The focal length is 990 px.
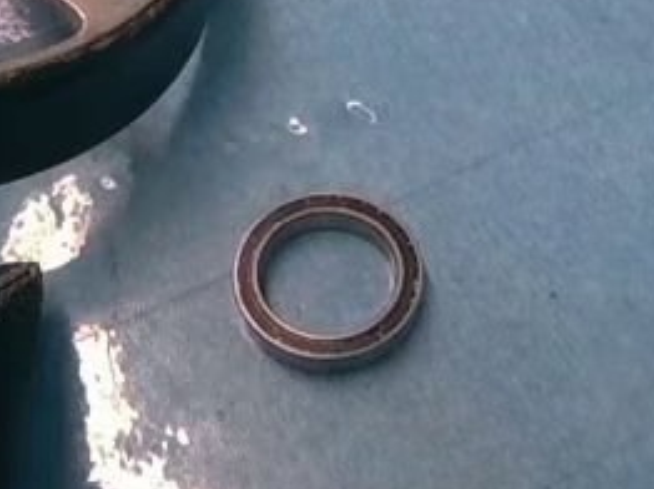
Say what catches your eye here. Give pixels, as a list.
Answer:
- small ring (325, 280)

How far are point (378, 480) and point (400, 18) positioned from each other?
0.065 metres

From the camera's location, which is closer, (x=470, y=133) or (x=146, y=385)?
(x=146, y=385)

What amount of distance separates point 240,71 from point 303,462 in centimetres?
5.3

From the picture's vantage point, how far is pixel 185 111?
126 mm

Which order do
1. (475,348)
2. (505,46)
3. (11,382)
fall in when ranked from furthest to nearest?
(505,46)
(475,348)
(11,382)

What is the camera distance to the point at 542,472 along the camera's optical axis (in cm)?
10.6

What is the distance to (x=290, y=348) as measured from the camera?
107 millimetres

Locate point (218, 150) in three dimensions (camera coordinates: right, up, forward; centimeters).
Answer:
(-1.4, 1.2, 12.3)

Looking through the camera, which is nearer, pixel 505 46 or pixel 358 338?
pixel 358 338

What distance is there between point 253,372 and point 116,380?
15mm

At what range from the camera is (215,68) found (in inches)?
5.10

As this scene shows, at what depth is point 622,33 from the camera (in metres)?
0.139

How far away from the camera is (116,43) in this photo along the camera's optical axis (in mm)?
103

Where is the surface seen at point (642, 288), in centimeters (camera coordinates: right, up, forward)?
(3.6, -0.5, 11.8)

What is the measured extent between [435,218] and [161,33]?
1.55 inches

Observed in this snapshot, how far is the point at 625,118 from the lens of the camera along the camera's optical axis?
131mm

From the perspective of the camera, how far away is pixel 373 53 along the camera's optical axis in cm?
13.3
